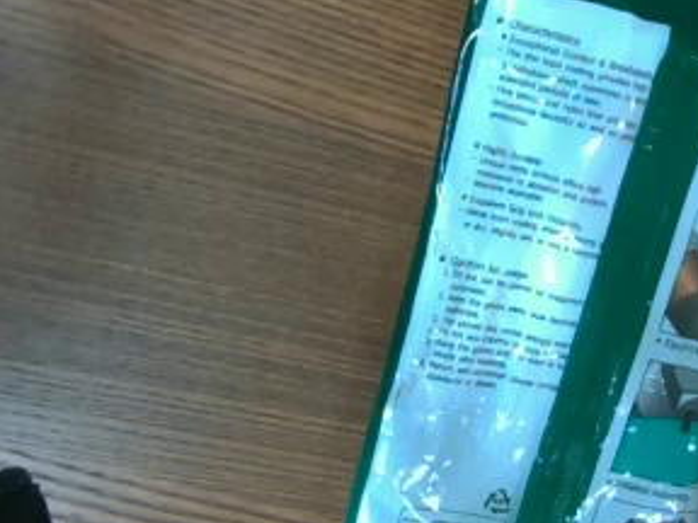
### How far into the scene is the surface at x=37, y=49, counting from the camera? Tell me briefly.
Roughly 22.9 cm.

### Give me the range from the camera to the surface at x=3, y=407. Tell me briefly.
25.1 cm or so.

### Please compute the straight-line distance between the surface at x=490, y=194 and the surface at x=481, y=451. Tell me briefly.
About 7.8 cm, straight-line.

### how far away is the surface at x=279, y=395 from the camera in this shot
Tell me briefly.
Somewhere near 24.9 cm.

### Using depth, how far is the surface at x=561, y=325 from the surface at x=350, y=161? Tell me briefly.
About 7.9 cm, straight-line.

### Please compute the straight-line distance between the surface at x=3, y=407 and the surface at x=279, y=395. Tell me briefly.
Estimated: 8.1 cm.

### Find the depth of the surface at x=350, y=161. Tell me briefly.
23.4 cm.

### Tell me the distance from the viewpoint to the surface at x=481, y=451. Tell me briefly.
It's 23.8 cm away.

